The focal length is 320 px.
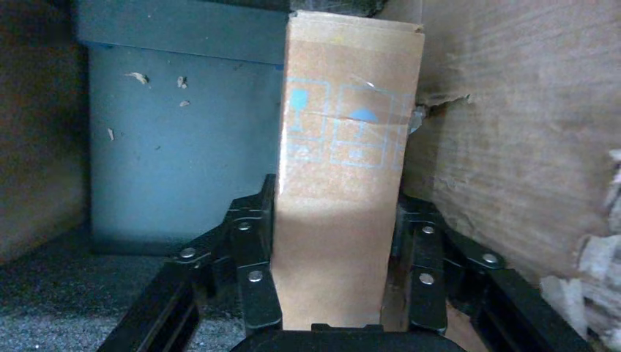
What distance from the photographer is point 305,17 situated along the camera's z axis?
4.53 inches
